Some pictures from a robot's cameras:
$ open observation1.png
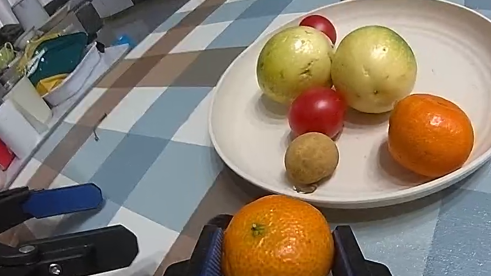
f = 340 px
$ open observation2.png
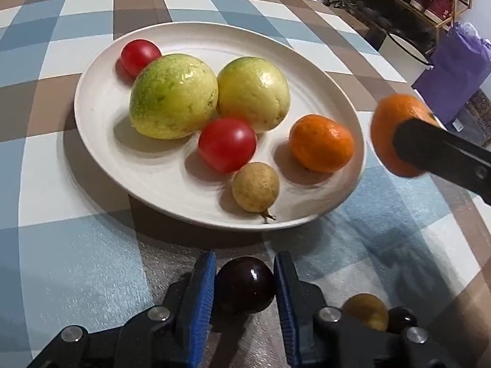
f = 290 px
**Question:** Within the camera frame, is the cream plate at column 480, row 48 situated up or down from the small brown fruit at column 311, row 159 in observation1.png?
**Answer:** Up.

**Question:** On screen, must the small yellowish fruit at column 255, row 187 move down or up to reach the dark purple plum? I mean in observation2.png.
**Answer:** Down.

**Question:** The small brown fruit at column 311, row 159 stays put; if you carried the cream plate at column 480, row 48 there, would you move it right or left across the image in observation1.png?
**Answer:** Left.

